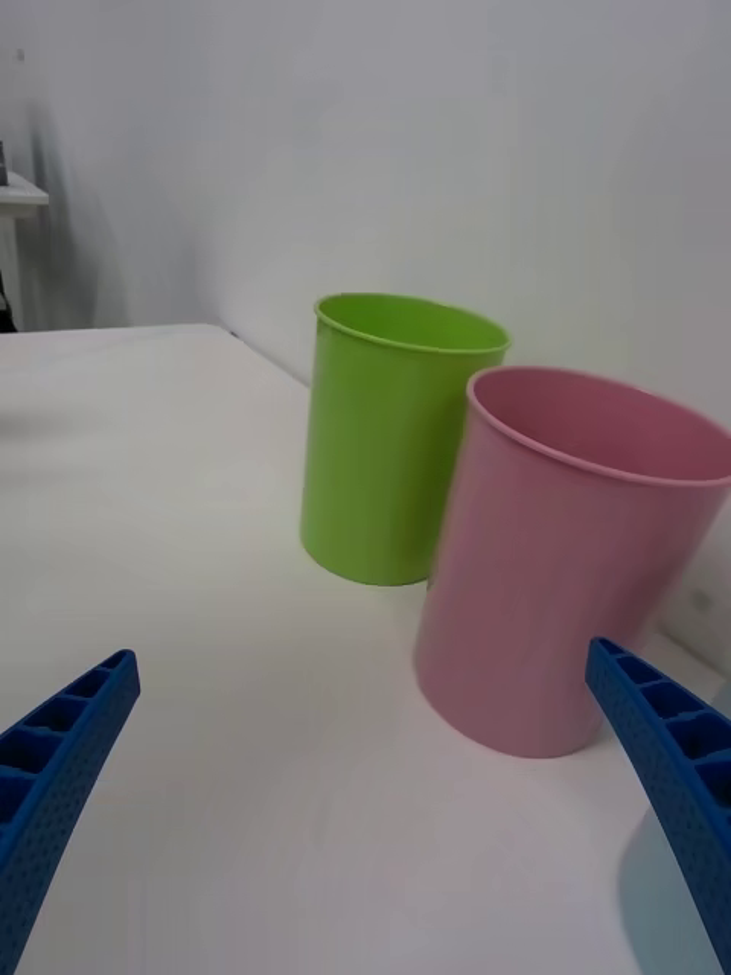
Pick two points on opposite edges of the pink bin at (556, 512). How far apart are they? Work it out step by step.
Actual size: about 26.3 cm
Edges: (535, 756), (609, 381)
Size in pixels = sqrt((609 - 535)^2 + (756 - 381)^2) = 382 px
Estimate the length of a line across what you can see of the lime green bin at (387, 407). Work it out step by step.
Actual size: about 26.4 cm
Edges: (395, 583), (414, 299)
Size in pixels = sqrt((414 - 395)^2 + (583 - 299)^2) = 285 px
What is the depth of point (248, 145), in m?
0.931
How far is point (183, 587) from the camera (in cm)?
49.9
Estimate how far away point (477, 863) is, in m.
0.336
